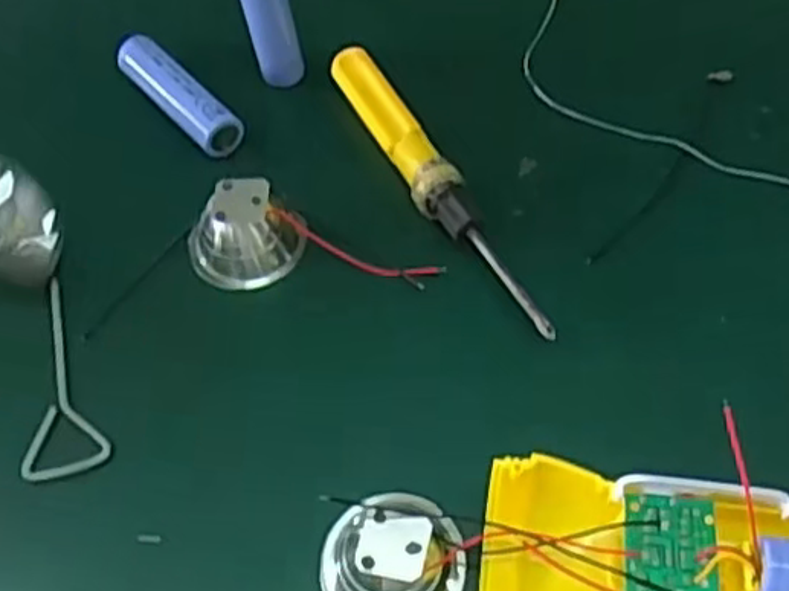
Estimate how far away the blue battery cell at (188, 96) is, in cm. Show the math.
Edge pixels: (122, 41), (235, 150)
Real size across the view: about 6.5 cm
Size in pixels = sqrt((235 - 122)^2 + (150 - 41)^2) = 157 px
Focal length: about 940 px
Depth = focal length * real size / size in pixels = 940 * 6.5 / 157 = 38.9 cm
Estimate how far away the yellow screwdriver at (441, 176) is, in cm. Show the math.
Edge pixels: (355, 45), (546, 340)
Real size across the view: about 13.3 cm
Size in pixels = sqrt((546 - 355)^2 + (340 - 45)^2) = 351 px
Depth = focal length * real size / size in pixels = 940 * 13.3 / 351 = 35.6 cm
